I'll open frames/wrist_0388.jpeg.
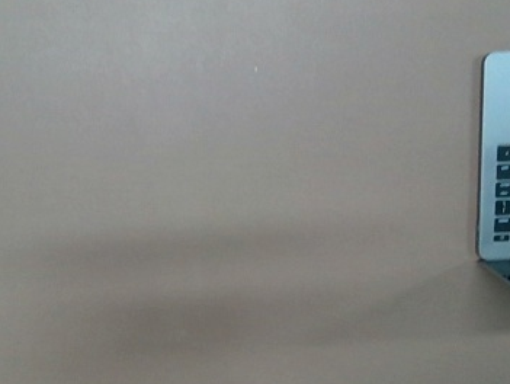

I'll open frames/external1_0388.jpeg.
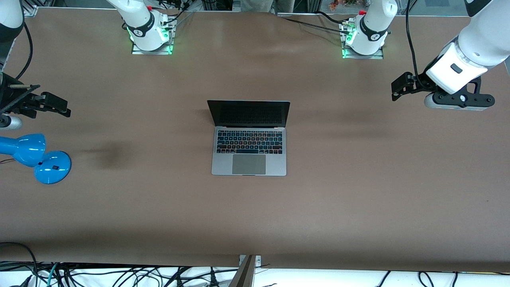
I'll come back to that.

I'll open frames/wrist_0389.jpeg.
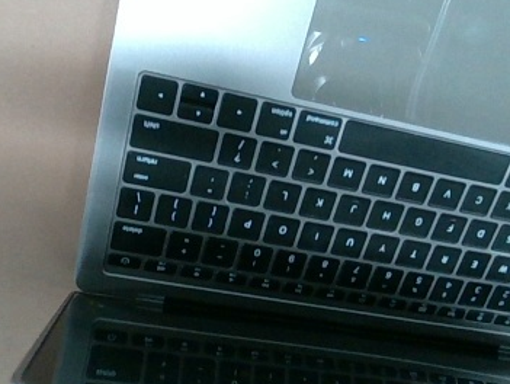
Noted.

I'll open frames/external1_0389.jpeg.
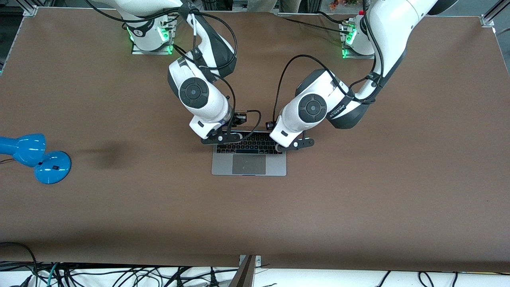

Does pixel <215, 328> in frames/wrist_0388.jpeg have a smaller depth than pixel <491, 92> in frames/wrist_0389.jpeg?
no
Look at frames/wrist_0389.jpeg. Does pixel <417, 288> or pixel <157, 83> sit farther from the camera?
pixel <417, 288>
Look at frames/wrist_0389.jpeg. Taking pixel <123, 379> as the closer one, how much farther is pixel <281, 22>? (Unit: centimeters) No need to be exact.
6
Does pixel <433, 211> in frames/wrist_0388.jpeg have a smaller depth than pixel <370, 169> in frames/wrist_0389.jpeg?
no
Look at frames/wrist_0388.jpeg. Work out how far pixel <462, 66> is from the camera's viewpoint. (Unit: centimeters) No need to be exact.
57
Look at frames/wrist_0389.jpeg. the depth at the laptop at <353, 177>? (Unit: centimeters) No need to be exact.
29
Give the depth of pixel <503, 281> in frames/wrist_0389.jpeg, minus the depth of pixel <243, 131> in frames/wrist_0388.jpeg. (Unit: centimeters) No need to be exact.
-23
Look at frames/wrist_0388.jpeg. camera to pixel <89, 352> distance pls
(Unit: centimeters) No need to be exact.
58
